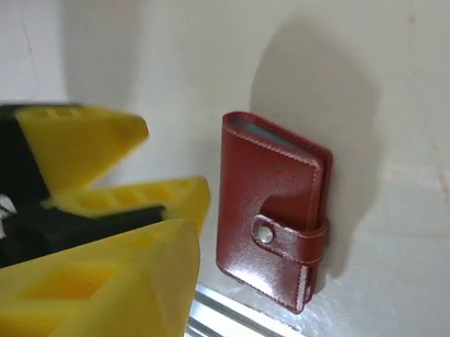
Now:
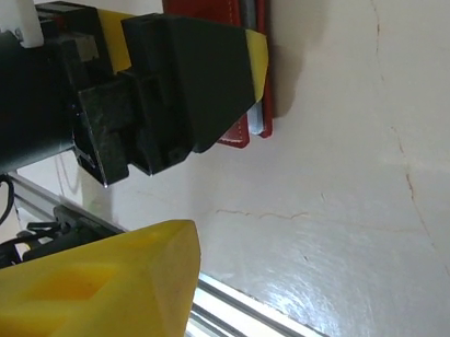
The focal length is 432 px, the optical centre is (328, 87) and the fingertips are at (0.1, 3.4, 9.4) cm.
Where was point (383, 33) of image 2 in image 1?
[416, 24]
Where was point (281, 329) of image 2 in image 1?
out of view
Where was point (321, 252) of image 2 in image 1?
[340, 261]
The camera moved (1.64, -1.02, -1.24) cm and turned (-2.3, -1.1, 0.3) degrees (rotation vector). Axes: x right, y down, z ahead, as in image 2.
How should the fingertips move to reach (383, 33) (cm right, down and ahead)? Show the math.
In image 1: (416, 24)
Lens distortion: small
Corrected for the turn = (416, 24) rotated by (2.3, 1.1, -0.3) degrees = (425, 5)
Disparity in x = 425 - 383 = 42 px
Pixels from centre = 425 - 328 = 97 px
Depth = (focal length * move right - pixels from centre * move ahead) / disparity = (432 * 1.64 - 97 * (-1.24)) / 42 = (708.48 - (-120.28)) / 42 = 828.76 / 42 = 19.7 cm
Right of the camera = (x - centre x) * depth / focal length = (383 - 328) * 19.7 / 432 = 2.5 cm
Down from the camera = (y - centre y) * depth / focal length = (33 - 87) * 19.7 / 432 = -2.5 cm
From the fingertips = (right, down, depth) - fingertips = (2.5, -2.5, 19.7) - (0.1, 3.4, 9.4) = (2.4, -5.9, 10.3) cm
Would the fingertips close on that exact spot? no
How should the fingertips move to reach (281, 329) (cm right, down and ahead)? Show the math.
In image 1: out of view, so can't triangulate
Depth by eye ≈ 29.9 cm
Right of the camera ≈ -3.3 cm
Down from the camera ≈ 17.0 cm
From the fingertips = (right, down, depth) - fingertips = (-3.3, 17.0, 29.9) - (0.1, 3.4, 9.4) = (-3.4, 13.6, 20.5) cm
Would the fingertips close on that exact spot? no
